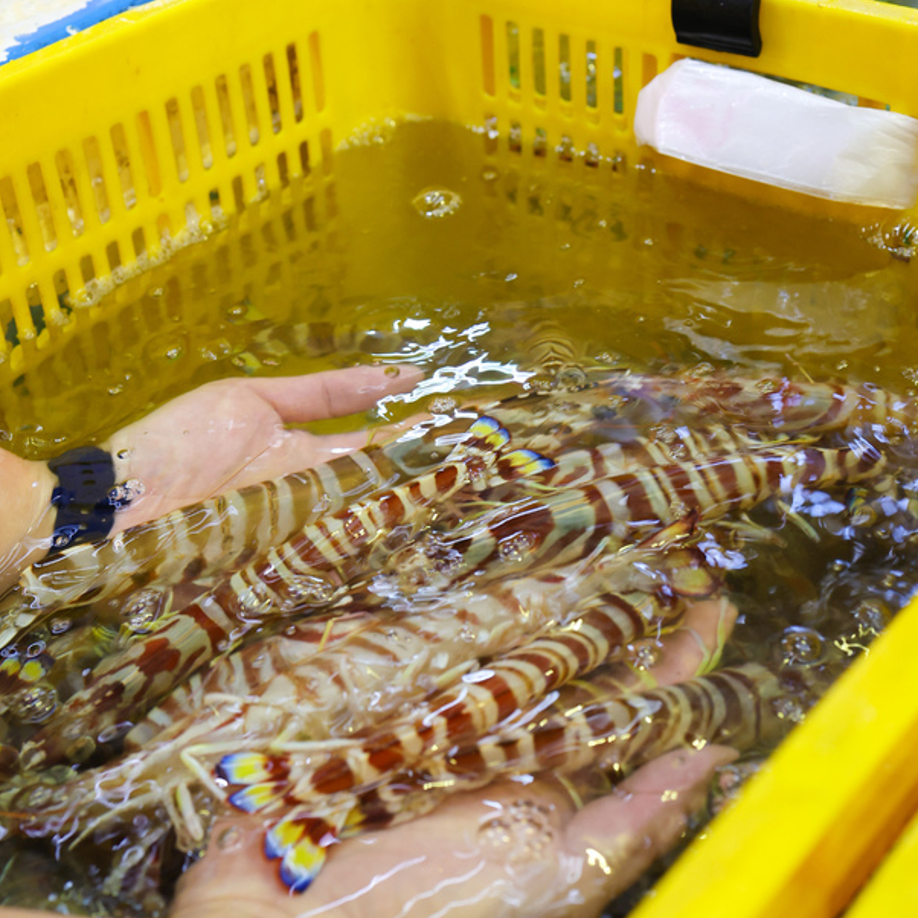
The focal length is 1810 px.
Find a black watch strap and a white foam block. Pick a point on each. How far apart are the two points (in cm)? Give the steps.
Black watch strap: at (84, 497), depth: about 68.5 cm
White foam block: at (781, 134), depth: about 76.8 cm
Offset across the image: about 31.8 cm
Depth offset = 76.8 - 68.5 = 8.3 cm
Straight-line distance = sqrt(offset across the image^2 + depth offset^2) = sqrt(31.8^2 + 8.3^2) = 32.9 cm
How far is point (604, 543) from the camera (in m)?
0.63
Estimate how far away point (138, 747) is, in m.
0.58
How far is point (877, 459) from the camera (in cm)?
66.1
